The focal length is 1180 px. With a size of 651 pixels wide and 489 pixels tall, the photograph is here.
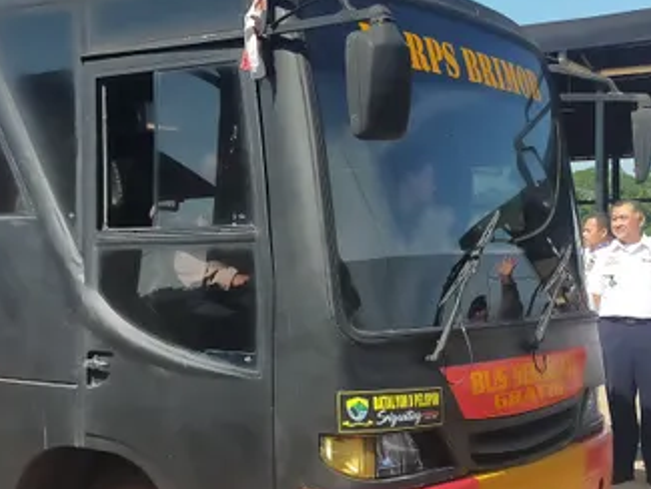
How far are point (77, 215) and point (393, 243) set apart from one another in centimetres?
134

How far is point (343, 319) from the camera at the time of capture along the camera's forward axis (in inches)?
167

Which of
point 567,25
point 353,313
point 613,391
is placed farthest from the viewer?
point 567,25

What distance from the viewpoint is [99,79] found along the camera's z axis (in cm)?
487

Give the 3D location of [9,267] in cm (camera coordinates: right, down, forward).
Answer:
(-136, 10, 509)

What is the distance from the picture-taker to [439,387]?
443cm

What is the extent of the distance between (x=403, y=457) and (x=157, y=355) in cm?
105

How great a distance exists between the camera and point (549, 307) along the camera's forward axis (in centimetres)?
521

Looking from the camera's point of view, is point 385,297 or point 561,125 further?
point 561,125

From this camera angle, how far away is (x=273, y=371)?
4320 millimetres

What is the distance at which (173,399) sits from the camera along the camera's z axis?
4.56 m

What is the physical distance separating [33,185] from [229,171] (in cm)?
102

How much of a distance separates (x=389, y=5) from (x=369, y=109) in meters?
1.01

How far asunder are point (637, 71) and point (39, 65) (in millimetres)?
9332

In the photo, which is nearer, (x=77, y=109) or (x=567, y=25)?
(x=77, y=109)

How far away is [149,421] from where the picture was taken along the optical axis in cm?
462

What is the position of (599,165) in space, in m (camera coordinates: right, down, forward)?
(2.89, -0.83, 12.40)

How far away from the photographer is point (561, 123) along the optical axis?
19.4ft

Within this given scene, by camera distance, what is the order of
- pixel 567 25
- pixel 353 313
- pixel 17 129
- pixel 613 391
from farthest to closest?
pixel 567 25, pixel 613 391, pixel 17 129, pixel 353 313

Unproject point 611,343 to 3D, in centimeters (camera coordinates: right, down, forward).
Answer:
(196, 68, 807)

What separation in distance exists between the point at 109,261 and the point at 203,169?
567 millimetres

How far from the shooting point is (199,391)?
449cm
